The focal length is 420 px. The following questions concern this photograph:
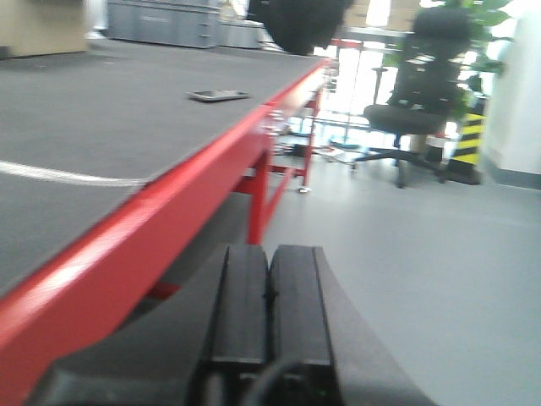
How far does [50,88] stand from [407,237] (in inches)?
71.03

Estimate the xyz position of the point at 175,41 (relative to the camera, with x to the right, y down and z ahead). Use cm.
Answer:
(-49.7, -82.4, 243.8)

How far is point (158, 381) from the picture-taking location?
6.2 cm

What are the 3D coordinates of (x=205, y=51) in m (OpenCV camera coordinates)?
(-0.308, -0.740, 2.340)

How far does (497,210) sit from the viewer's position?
8.502 feet

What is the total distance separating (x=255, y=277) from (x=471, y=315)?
176.5 cm

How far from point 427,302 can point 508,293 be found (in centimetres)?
39.4

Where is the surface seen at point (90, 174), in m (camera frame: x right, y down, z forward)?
(-0.212, -0.011, 0.522)

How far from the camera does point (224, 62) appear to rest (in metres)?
1.893

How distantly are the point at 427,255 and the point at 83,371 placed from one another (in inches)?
83.66

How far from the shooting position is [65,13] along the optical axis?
161.9 cm

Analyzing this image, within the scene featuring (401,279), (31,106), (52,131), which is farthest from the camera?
(401,279)

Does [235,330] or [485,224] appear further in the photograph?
[485,224]

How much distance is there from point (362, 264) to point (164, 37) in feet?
5.475

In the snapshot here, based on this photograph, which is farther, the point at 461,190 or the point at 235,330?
the point at 461,190

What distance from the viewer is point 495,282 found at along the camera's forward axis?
1.835 meters

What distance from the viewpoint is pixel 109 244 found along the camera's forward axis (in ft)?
1.177

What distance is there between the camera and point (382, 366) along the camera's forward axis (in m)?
0.073

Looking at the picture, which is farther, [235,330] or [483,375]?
[483,375]

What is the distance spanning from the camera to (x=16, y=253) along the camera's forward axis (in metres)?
0.325

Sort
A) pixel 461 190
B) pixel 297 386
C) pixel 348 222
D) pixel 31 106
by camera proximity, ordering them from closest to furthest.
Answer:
pixel 297 386
pixel 31 106
pixel 348 222
pixel 461 190

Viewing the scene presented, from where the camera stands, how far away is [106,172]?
1.734 feet

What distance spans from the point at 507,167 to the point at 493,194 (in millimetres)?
340
